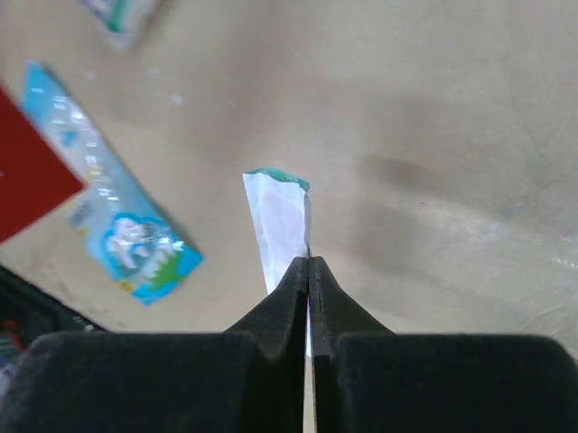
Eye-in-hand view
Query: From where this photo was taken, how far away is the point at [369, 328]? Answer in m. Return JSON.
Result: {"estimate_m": 0.080}
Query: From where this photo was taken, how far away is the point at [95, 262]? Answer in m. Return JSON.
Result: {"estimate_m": 0.336}
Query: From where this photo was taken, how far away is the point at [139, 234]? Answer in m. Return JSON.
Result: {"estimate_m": 0.274}
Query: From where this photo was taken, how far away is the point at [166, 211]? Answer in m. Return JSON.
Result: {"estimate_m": 0.273}
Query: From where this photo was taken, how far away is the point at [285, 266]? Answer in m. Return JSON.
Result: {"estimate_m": 0.149}
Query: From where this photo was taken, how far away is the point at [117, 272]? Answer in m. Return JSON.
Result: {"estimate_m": 0.294}
